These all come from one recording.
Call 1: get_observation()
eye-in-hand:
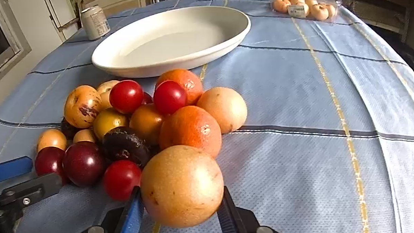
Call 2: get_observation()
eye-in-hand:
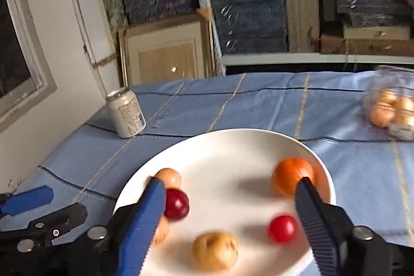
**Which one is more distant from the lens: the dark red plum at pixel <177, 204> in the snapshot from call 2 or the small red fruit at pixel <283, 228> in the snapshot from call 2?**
the dark red plum

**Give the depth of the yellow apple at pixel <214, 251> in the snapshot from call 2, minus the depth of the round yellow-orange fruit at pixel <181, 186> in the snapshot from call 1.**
113mm

